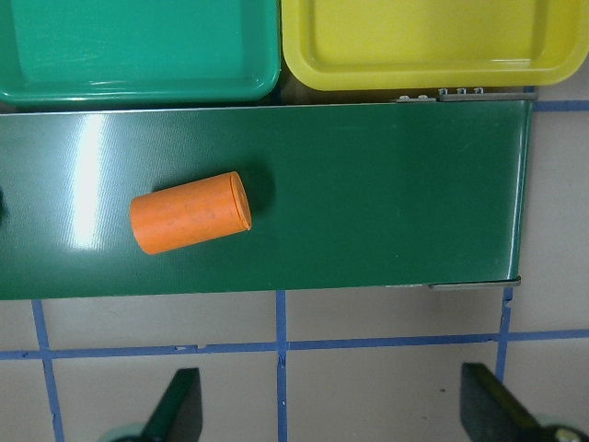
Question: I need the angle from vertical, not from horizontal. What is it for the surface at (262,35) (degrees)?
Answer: 37

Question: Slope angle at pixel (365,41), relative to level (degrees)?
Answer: 1

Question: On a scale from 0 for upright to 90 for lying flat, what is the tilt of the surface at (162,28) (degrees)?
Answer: 89

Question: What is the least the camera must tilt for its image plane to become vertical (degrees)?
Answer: 76

